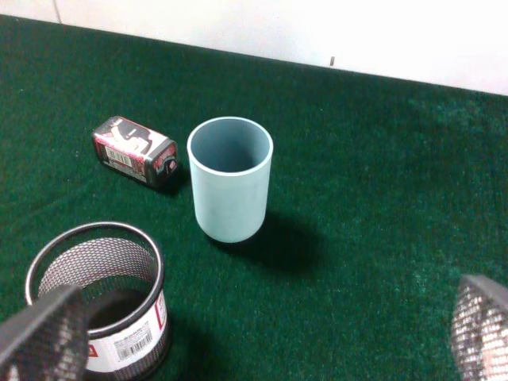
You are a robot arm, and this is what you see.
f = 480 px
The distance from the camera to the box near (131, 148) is 482 millimetres.
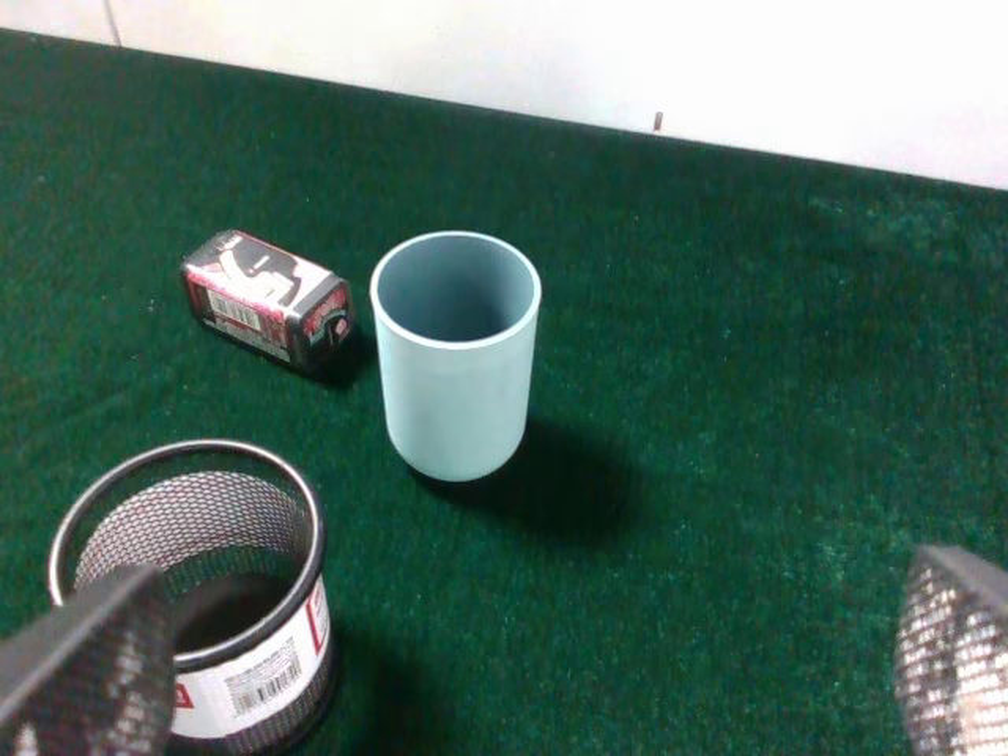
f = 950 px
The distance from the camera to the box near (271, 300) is 479 millimetres.
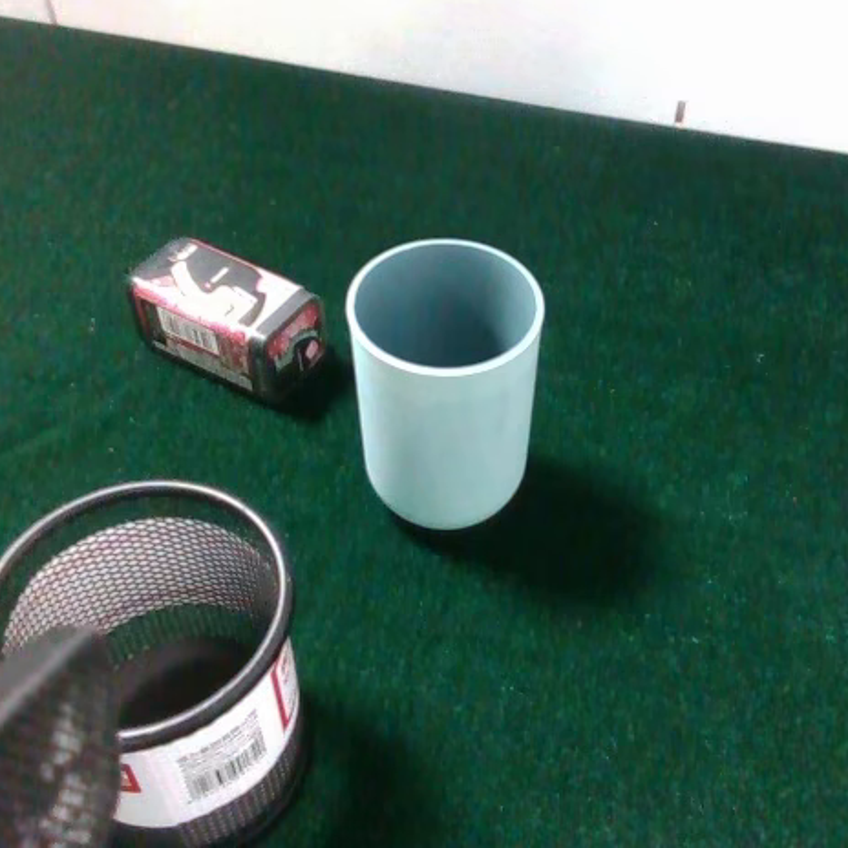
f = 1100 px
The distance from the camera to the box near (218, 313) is 481 millimetres.
